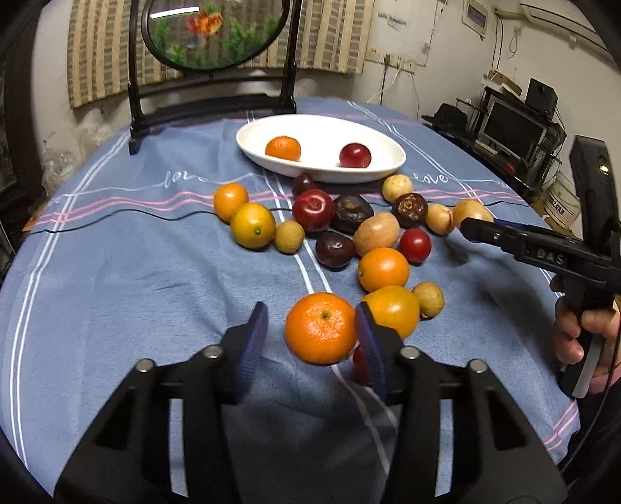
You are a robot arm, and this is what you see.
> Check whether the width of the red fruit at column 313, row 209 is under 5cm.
yes
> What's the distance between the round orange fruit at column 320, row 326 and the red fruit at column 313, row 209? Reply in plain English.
It's about 10.9cm.
